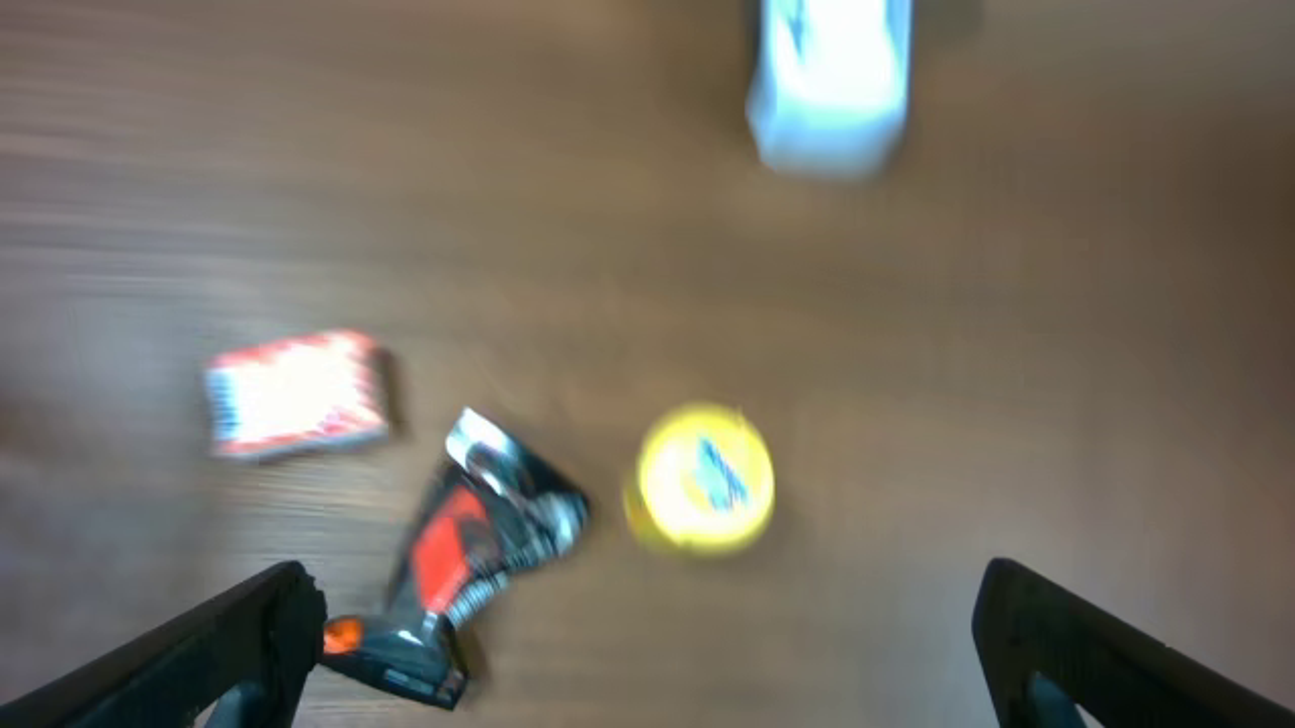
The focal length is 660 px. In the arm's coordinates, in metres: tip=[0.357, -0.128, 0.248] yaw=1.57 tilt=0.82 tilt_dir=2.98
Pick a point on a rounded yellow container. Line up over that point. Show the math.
Rounded yellow container: pixel (699, 496)
Going straight down, the gripper lands at: (560, 601)
Offset right in the picture ≈ 0.050 m
Offset up in the picture ≈ 0.042 m
Picture right, in the arm's axes = (cos(yaw), sin(yaw)) = (cos(1.57), sin(1.57)) = (0.001, 1.000)
Picture up, in the arm's axes = (-sin(yaw), cos(yaw)) = (-1.000, 0.001)
Move = offset right × picture right + offset up × picture up = 0.050 × (0.001, 1.000) + 0.042 × (-1.000, 0.001) = (-0.042, 0.050) m
Goal = tip + move = (0.357, -0.128) + (-0.042, 0.050) = (0.315, -0.078) m
Length of the move = √((-0.042)² + 0.050²) = 0.065 m
Lined up before moving (within 0.02 m)? 0.065 ≥ 0.02, so no
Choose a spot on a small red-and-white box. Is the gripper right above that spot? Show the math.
Small red-and-white box: pixel (294, 387)
Going straight down, the gripper lands at: (560, 601)
Offset right in the picture ≈ -0.136 m
Offset up in the picture ≈ 0.097 m
Picture right, in the arm's axes = (cos(yaw), sin(yaw)) = (cos(1.57), sin(1.57)) = (0.001, 1.000)
Picture up, in the arm's axes = (-sin(yaw), cos(yaw)) = (-1.000, 0.001)
Move = offset right × picture right + offset up × picture up = -0.136 × (0.001, 1.000) + 0.097 × (-1.000, 0.001) = (-0.097, -0.136) m
Goal = tip + move = (0.357, -0.128) + (-0.097, -0.136) = (0.260, -0.264) m
Length of the move = √((-0.097)² + (-0.136)²) = 0.167 m
Lined up (within 0.02 m)? 0.167 ≥ 0.02, so no
